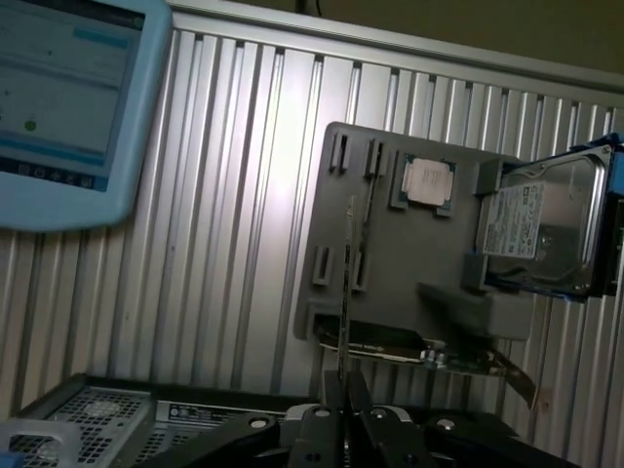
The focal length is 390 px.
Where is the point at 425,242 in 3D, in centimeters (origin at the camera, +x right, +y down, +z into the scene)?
(11.6, 0.4, 38.9)

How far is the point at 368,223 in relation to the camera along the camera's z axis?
38.2 cm

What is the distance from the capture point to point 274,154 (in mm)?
383

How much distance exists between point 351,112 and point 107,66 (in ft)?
0.752

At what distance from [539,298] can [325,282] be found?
0.242m

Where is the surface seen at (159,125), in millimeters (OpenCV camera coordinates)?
(-148, -111, 372)

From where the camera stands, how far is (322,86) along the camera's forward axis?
0.387m

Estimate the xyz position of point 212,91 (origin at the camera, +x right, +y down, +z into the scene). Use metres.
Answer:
(-0.098, -0.146, 0.379)

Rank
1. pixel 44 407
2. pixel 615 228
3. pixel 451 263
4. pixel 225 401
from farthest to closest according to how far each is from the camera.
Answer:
1. pixel 451 263
2. pixel 225 401
3. pixel 44 407
4. pixel 615 228

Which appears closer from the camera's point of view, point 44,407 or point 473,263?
point 44,407

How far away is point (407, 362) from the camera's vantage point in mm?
312

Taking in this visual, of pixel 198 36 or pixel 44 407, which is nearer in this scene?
pixel 44 407

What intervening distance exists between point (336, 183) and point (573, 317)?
30.0 cm

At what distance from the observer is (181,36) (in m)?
0.374

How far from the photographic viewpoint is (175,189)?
37.6 cm

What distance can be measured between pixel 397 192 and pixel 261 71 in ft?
0.593

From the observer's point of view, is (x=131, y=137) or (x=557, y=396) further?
(x=557, y=396)

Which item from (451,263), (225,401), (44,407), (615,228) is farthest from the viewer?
(451,263)

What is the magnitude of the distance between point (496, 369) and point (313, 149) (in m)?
0.259

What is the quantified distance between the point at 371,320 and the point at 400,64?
0.263 m

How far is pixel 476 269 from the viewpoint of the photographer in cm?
36.7

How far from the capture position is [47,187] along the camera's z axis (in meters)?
0.325

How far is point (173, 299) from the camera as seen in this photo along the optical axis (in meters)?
0.375
